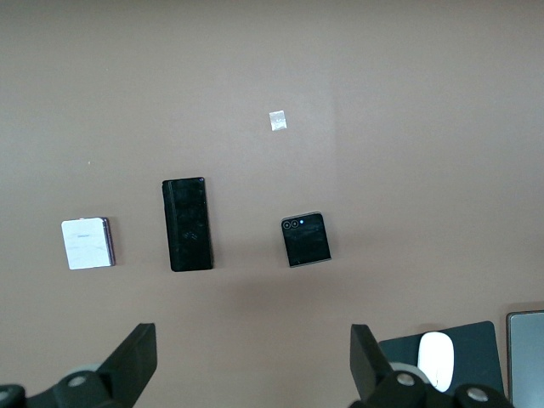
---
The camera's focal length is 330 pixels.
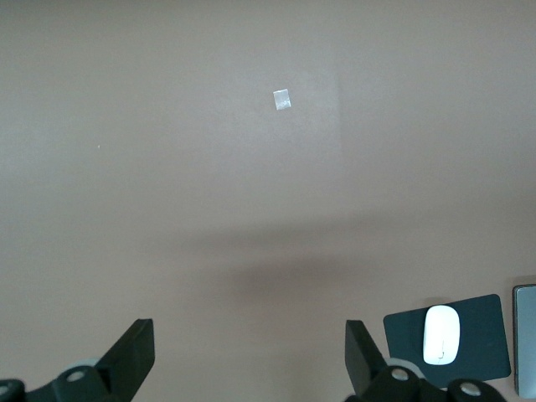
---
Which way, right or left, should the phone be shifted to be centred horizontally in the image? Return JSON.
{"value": "left"}
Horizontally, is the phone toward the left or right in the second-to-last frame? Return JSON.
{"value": "left"}
